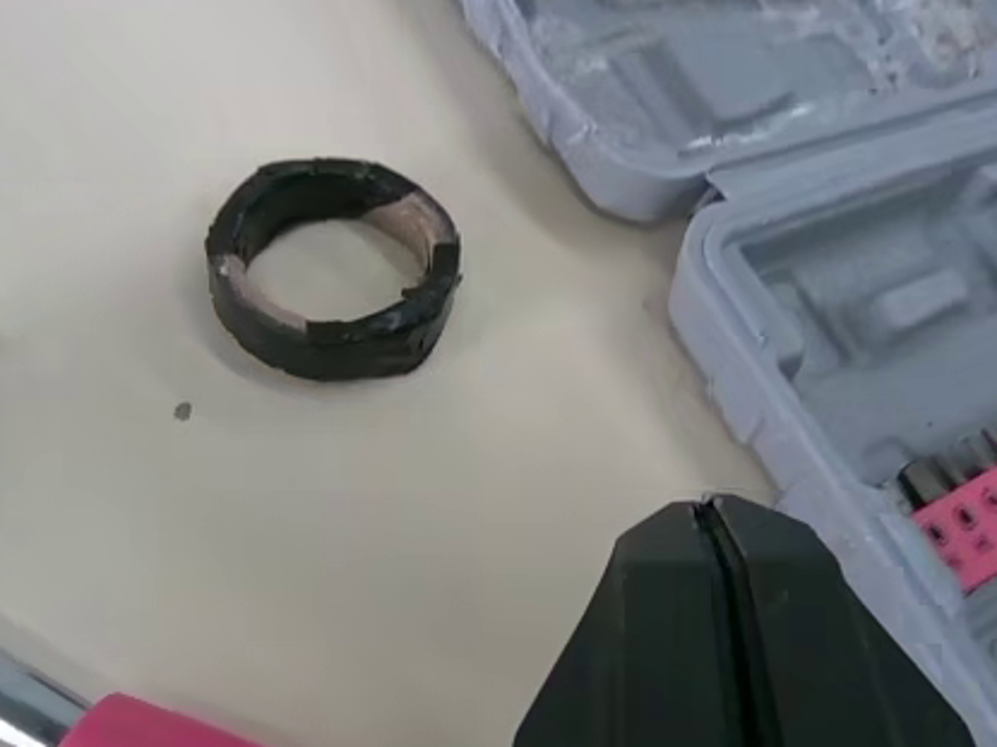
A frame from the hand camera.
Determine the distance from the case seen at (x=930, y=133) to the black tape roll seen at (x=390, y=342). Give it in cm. 13.5 centimetres.
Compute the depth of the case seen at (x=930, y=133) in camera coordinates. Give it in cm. 21.8 centimetres.
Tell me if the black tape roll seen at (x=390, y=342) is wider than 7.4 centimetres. No.
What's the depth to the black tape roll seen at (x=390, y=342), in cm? 16.5 centimetres.
